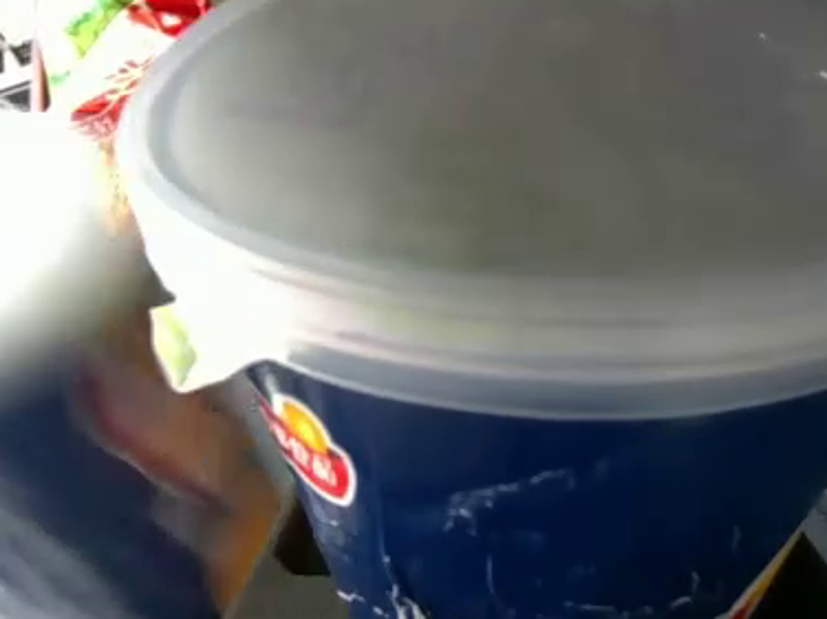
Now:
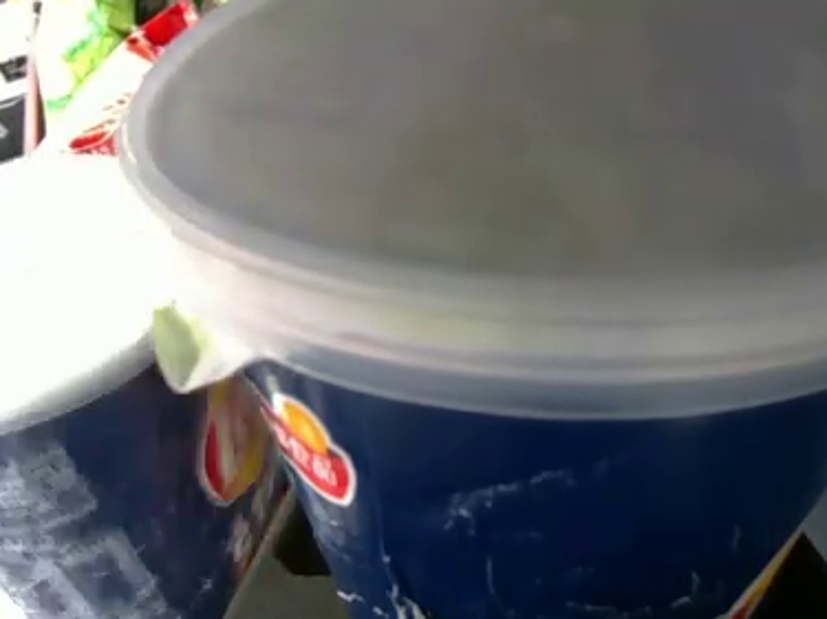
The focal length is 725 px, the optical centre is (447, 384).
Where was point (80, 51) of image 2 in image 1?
[83, 25]
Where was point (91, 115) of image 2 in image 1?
[93, 85]
